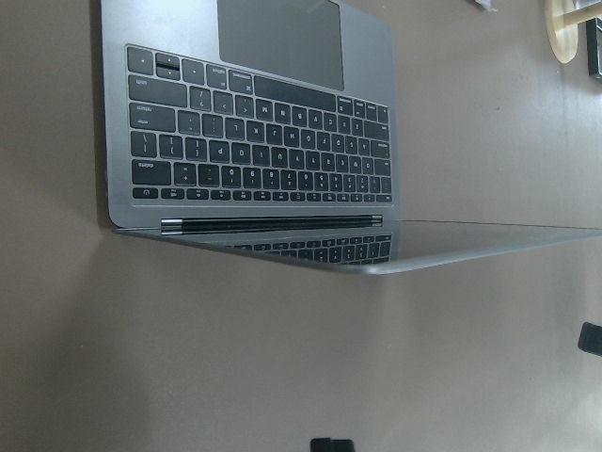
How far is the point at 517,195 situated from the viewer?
2.281ft

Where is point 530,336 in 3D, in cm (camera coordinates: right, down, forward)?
(37.1, 17.5, 70.8)

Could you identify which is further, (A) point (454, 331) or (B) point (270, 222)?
(A) point (454, 331)

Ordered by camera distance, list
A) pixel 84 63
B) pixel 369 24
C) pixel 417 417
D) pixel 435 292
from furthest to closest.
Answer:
pixel 435 292 > pixel 417 417 > pixel 369 24 > pixel 84 63

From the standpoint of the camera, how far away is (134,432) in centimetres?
28.9

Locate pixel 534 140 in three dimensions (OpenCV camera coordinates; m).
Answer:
(0.400, -0.150, 0.749)

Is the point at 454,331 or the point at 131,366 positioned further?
the point at 454,331

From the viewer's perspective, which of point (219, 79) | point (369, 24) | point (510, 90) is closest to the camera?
point (219, 79)

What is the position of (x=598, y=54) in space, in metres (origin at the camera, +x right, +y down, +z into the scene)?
(0.674, -0.395, 0.985)

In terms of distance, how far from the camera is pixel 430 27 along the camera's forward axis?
544 mm

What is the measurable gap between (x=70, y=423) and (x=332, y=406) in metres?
0.228

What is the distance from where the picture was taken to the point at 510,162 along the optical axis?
68.1 centimetres

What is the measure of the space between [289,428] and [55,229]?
24.6 centimetres

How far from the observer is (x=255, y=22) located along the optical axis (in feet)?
1.162

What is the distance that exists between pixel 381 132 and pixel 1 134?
33.3cm

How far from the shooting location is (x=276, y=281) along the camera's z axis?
0.370 meters

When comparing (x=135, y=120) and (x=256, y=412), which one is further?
(x=256, y=412)

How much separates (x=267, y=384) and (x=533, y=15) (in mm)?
783

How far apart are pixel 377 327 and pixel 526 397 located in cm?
39.7

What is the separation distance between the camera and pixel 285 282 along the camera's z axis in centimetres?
37.7

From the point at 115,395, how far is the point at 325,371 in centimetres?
19.0

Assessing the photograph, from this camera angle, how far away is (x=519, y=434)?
672 mm

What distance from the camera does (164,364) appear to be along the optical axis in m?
0.304
